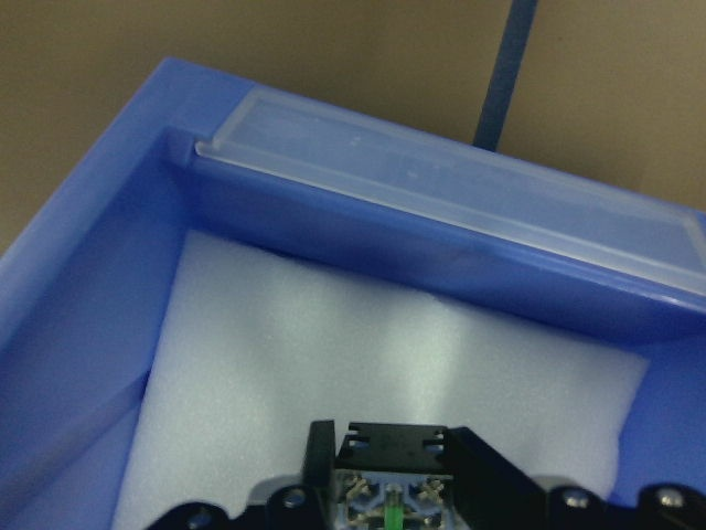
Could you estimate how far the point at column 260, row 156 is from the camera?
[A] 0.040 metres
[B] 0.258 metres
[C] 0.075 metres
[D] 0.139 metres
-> [D] 0.139 metres
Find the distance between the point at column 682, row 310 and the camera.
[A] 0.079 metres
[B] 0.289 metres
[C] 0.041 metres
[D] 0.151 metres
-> [D] 0.151 metres
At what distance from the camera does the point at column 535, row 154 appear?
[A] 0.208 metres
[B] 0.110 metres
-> [A] 0.208 metres
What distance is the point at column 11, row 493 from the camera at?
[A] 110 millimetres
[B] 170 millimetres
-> [A] 110 millimetres
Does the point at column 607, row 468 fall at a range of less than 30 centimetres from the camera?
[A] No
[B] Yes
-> [B] Yes
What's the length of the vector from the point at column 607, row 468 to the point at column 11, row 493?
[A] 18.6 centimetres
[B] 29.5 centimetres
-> [A] 18.6 centimetres
